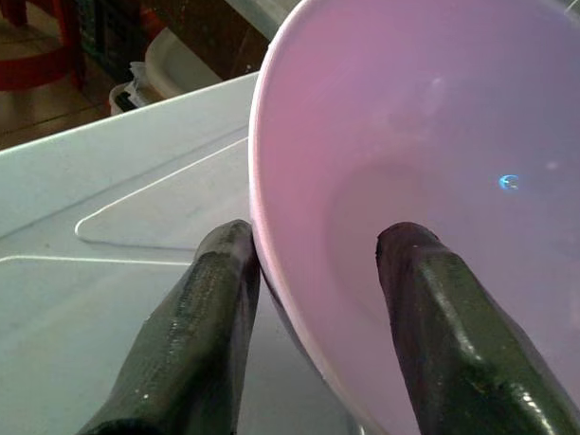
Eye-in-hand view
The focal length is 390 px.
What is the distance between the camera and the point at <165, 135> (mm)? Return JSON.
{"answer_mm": 141}
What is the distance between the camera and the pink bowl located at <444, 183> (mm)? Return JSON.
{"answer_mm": 155}
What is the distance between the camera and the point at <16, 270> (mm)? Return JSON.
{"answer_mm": 95}
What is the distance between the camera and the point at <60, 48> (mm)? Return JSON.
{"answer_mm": 901}
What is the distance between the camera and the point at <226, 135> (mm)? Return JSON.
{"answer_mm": 155}
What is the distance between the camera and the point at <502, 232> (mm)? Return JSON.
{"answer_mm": 154}
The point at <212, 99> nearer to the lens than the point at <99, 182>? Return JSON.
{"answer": false}
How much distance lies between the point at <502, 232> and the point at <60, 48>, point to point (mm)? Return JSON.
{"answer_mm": 1060}
